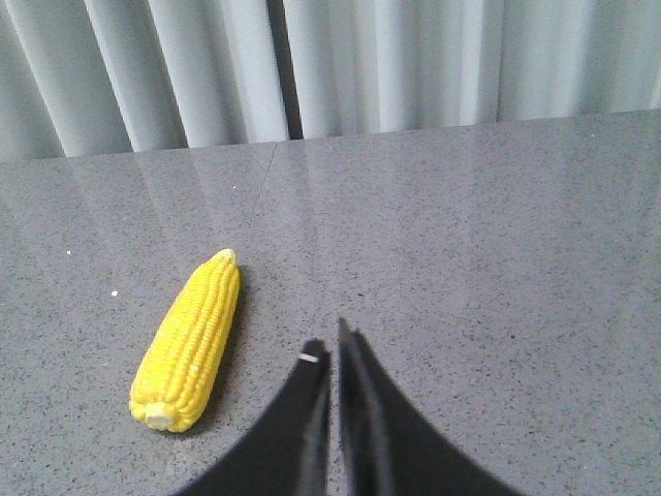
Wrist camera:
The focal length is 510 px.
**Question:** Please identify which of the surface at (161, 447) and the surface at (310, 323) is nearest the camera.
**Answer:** The surface at (161, 447).

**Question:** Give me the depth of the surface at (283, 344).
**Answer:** 15.8 inches.

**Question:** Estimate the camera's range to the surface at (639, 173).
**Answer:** 22.1 inches.

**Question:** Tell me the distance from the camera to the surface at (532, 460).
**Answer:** 11.8 inches.

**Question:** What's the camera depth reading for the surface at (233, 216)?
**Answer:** 22.8 inches.

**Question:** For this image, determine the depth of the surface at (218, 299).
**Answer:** 15.5 inches.

